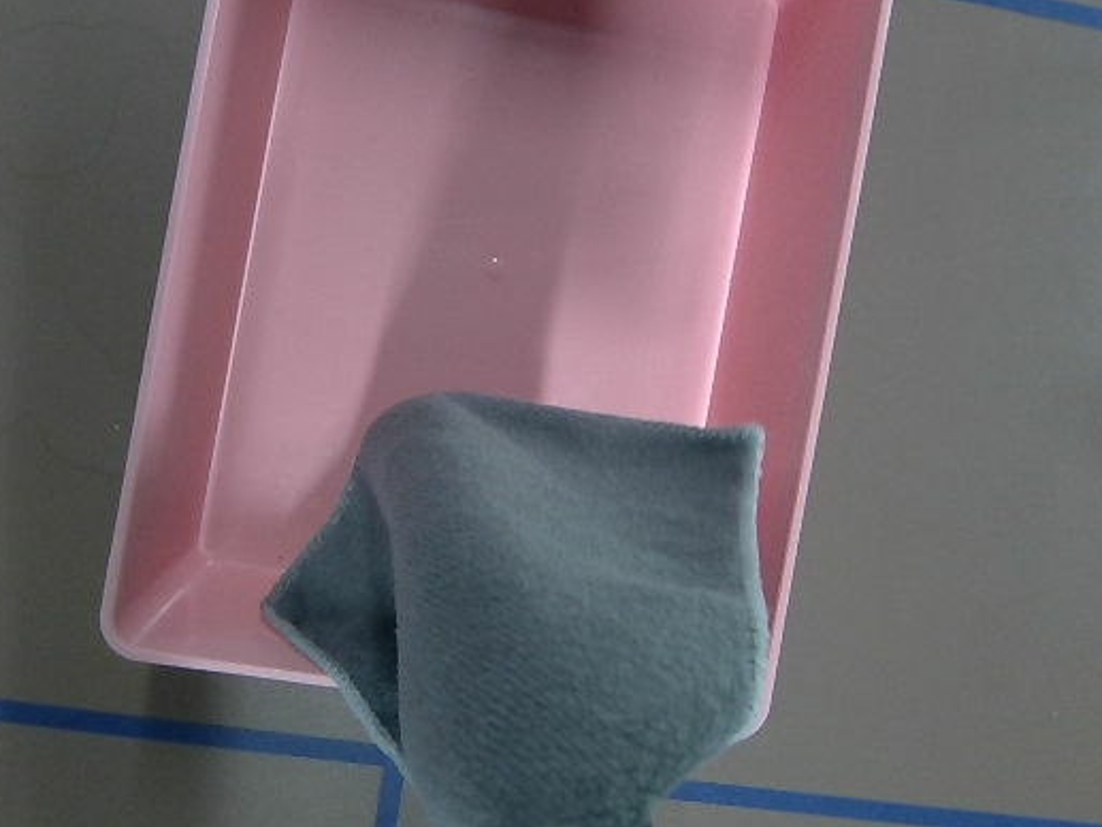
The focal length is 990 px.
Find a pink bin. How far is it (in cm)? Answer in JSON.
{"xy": [536, 86], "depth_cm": 45.4}
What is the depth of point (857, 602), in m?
0.477
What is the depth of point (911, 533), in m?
0.479
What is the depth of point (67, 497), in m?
0.441
